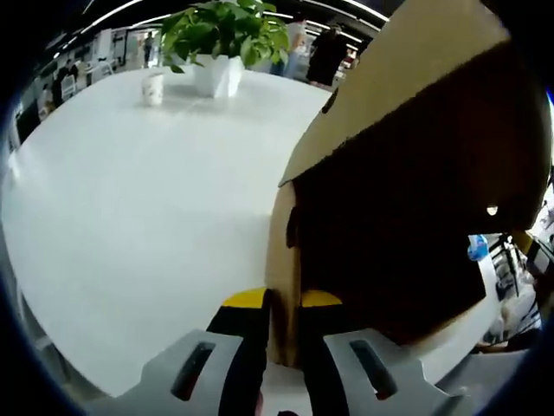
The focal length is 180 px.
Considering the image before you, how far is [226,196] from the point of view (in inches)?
8.51

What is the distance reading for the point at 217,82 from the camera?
37.7cm

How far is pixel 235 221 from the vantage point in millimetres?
198

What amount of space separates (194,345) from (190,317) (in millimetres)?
94

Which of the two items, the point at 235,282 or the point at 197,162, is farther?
the point at 197,162

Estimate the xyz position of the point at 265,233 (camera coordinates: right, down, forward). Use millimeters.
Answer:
(-20, 29, 198)

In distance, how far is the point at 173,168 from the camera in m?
0.221

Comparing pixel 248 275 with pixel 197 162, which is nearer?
pixel 248 275

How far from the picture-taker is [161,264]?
5.58 inches

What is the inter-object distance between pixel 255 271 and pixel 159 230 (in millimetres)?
112

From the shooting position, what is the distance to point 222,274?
6.17 inches

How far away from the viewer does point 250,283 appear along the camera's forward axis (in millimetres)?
159

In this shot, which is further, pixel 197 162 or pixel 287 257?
pixel 197 162

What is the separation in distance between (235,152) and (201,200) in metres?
0.109

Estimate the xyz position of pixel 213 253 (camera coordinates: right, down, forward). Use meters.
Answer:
(-0.069, 0.046, 0.167)

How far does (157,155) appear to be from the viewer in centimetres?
22.8

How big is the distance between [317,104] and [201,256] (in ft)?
2.084
